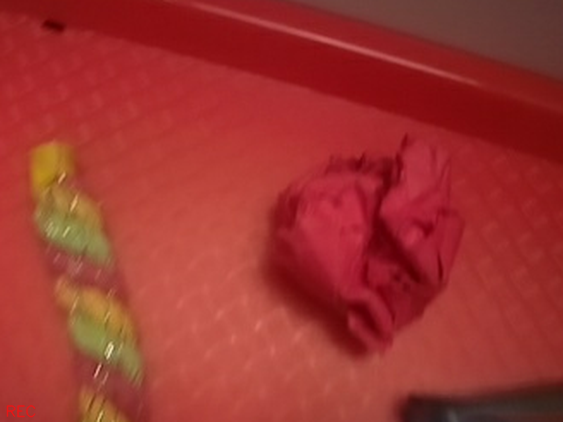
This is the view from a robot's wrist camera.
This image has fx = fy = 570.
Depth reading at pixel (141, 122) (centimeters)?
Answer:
18.0 cm
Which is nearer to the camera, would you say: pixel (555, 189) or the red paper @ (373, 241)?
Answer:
The red paper @ (373, 241)
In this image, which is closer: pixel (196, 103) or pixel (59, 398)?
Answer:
Pixel (59, 398)
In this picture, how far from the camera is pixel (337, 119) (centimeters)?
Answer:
19.2 cm
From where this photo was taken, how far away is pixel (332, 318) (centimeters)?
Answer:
17.0 cm
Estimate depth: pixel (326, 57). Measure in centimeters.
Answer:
19.0 cm
